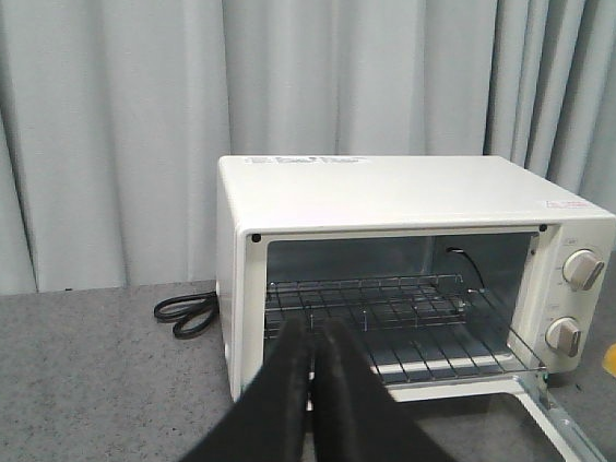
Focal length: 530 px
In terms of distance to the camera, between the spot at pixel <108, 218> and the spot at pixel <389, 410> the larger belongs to the spot at pixel <108, 218>.
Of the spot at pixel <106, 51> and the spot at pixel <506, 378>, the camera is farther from the spot at pixel <106, 51>.
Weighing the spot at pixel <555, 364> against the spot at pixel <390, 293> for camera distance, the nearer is the spot at pixel <555, 364>.
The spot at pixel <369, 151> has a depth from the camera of 737 mm.
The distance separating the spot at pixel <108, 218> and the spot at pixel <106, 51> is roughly 203 mm.
